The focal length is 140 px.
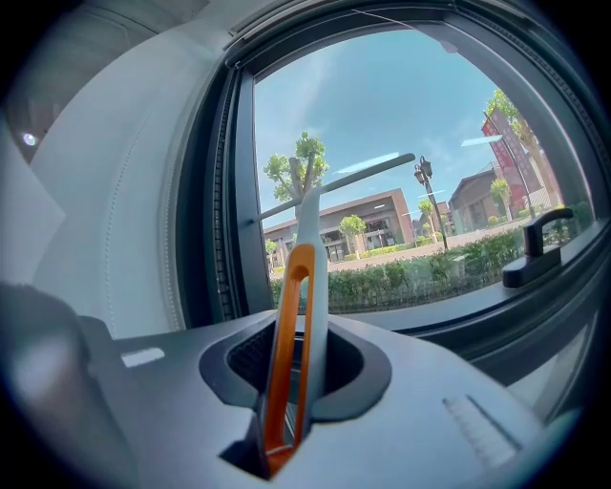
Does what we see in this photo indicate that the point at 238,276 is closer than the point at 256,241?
Yes

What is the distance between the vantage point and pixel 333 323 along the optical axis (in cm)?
7.9

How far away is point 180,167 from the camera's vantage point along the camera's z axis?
0.650ft

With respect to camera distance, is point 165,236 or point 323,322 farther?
point 165,236

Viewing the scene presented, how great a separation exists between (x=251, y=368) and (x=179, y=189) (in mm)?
269

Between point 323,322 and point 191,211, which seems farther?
point 191,211

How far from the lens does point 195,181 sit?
0.20 metres

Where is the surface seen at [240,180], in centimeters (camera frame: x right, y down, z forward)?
(-10.5, -10.4, 22.8)

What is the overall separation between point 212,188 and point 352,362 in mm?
251

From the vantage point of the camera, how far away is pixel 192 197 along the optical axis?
0.19 m

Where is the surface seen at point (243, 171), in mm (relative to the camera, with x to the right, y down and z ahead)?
(-104, -128, 240)

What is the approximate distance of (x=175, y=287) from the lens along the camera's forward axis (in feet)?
0.54

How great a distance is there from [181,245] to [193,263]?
0.03 meters

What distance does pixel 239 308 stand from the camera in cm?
18.5

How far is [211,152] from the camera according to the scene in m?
0.21

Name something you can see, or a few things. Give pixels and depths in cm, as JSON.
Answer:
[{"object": "handle", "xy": [287, 333], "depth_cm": 8.4}]

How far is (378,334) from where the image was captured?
63mm

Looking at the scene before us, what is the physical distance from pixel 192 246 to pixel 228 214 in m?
0.07
